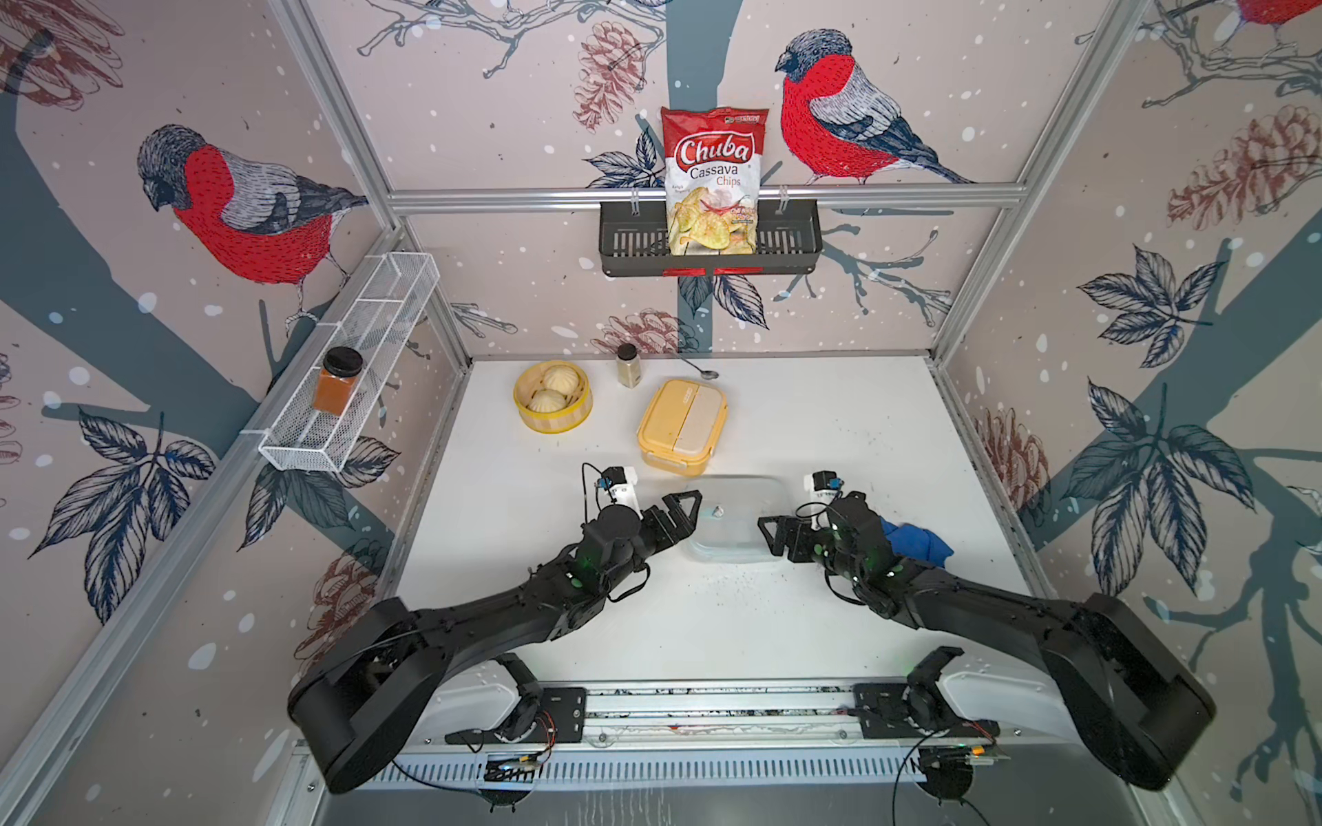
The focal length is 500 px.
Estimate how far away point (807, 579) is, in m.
0.882
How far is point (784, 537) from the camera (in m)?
0.789
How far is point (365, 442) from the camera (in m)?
0.914
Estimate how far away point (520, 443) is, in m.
1.091
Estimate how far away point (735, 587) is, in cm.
87.7
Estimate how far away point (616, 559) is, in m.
0.649
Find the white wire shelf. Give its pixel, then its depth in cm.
(349, 357), 68.0 cm
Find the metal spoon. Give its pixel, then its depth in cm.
(708, 374), 118.2 cm
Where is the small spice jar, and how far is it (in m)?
(628, 361), 1.110 m
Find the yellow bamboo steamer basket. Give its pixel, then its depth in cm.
(550, 396), 108.0 cm
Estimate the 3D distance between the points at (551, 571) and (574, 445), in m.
0.451
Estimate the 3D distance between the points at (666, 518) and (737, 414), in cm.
34.8
